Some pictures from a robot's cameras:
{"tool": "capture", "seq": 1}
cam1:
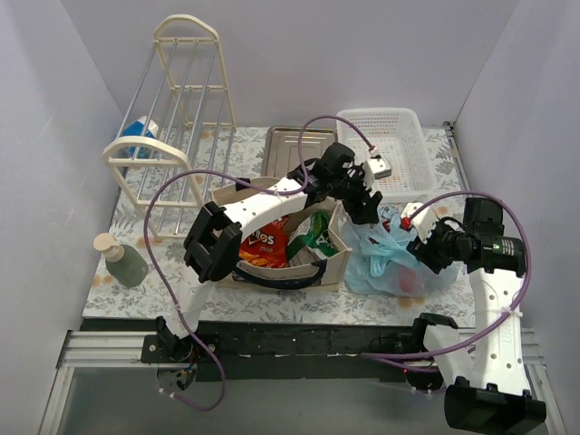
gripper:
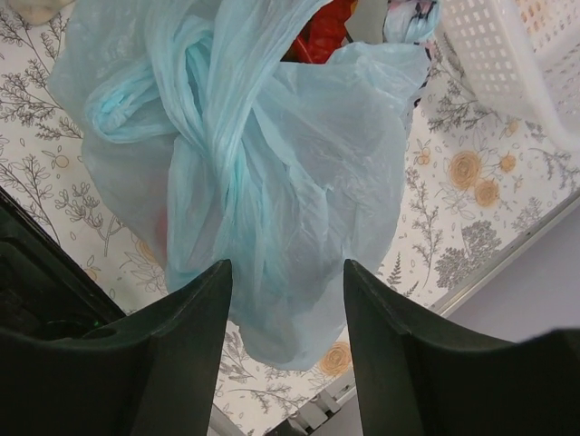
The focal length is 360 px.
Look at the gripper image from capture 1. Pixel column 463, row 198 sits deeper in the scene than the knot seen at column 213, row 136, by 23.3 cm.
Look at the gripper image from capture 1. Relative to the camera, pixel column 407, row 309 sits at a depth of 9.2 cm.
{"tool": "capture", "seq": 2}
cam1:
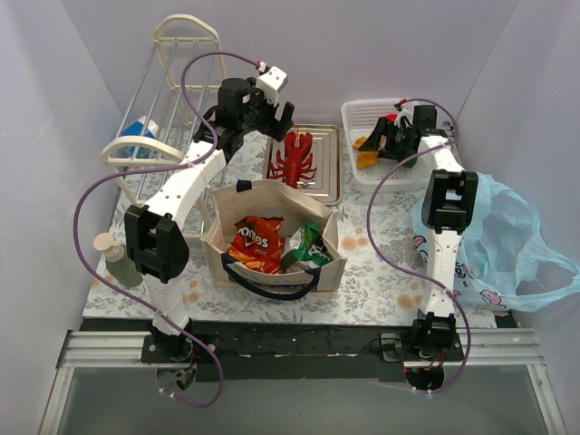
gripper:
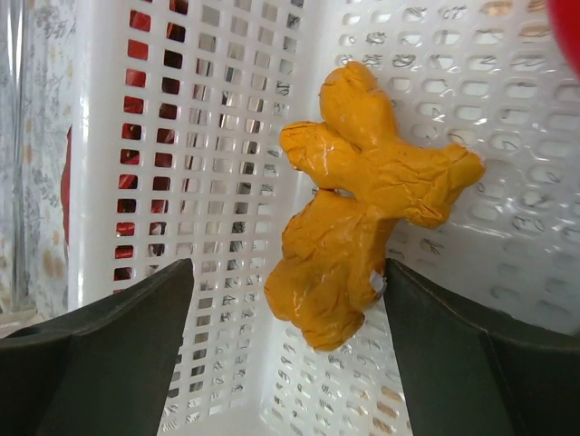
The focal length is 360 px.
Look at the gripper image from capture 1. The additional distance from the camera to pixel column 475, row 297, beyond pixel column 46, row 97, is 18.9 cm.
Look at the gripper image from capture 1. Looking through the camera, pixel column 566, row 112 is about 29.0 cm away.
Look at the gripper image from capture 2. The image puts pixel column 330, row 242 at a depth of 15.3 cm.
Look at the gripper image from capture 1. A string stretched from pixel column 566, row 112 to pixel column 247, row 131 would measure 28.7 cm.
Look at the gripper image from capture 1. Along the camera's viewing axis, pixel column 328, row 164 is 14.8 cm out.
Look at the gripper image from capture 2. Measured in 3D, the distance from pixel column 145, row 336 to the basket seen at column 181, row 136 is 9.0 cm.
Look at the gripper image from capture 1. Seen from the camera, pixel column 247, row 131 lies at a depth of 15.0 cm.
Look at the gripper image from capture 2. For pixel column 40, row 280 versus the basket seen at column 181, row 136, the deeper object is pixel column 40, row 280.
